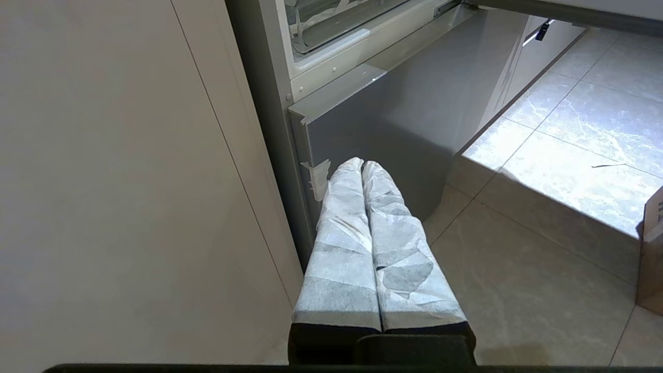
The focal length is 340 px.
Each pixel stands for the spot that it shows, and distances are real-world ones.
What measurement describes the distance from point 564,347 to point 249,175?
42.36 inches

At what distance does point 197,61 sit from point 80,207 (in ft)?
0.85

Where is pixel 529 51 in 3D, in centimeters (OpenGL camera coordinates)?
(81.8, 57.9, -139.3)

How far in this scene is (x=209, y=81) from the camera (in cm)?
50.9

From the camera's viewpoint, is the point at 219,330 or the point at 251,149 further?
the point at 219,330

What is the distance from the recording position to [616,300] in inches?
43.83

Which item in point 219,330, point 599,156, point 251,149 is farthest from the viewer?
point 599,156

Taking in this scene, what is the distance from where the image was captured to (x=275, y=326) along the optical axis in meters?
1.06

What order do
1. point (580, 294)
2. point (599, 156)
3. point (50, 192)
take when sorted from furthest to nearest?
1. point (599, 156)
2. point (580, 294)
3. point (50, 192)

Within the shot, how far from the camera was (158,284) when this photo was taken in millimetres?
631

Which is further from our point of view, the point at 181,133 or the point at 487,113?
the point at 487,113

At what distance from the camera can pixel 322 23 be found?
62.1 cm

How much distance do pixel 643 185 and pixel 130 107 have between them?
1.84 meters

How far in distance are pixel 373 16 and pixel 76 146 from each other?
55.1 cm

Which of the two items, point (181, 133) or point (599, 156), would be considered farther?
point (599, 156)

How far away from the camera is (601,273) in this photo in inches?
45.92

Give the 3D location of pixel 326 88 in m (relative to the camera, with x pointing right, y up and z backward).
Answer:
(-0.012, 0.186, -0.618)

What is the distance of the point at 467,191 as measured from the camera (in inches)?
54.55

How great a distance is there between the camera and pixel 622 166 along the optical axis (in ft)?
4.83

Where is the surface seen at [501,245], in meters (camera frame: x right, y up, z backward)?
(0.621, -0.204, -1.233)

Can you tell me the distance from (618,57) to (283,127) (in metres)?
2.35

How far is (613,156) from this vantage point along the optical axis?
151.1cm

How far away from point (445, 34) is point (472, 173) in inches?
32.79
